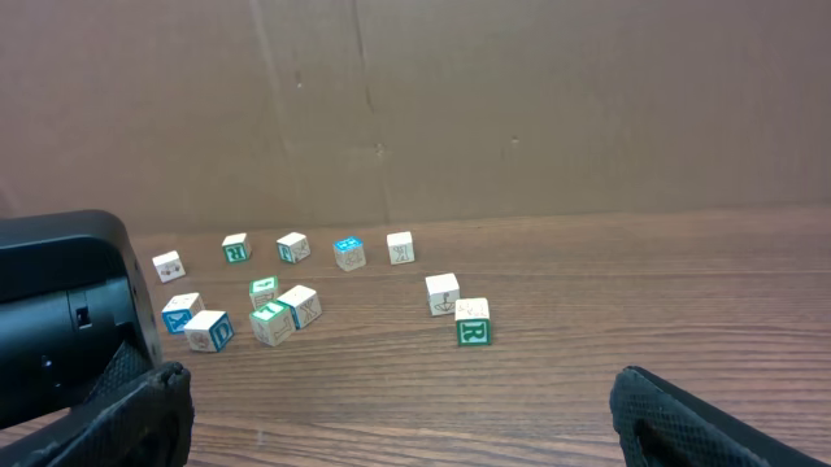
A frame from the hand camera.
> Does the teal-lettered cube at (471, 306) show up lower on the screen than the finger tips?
no
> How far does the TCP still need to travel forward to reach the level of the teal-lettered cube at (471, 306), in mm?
251 mm
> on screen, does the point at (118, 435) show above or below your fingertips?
below
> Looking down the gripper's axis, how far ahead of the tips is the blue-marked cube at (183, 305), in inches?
12.1 in
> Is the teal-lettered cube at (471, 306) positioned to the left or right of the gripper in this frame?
right
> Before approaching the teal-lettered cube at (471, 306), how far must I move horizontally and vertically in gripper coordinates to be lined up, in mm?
53 mm to the right, 152 mm down
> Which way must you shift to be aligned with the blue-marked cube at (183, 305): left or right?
left
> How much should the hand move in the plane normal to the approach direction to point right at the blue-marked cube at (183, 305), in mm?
250 mm to the left, 191 mm down
